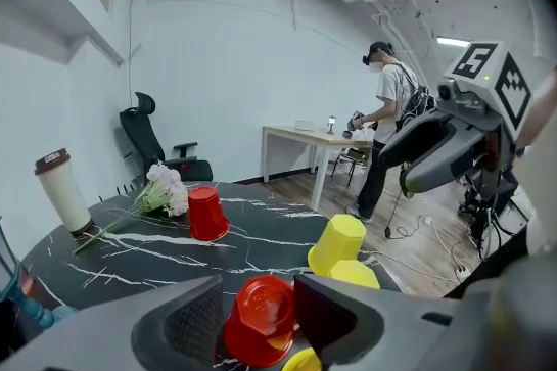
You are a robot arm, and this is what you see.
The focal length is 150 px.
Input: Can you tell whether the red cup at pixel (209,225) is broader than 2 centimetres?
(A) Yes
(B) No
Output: A
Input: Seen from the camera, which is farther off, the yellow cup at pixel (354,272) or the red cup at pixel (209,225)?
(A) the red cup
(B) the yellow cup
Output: A
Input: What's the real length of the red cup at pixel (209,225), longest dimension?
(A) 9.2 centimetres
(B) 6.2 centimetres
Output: A
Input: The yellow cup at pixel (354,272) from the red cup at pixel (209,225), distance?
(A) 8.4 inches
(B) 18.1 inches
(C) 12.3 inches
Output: A
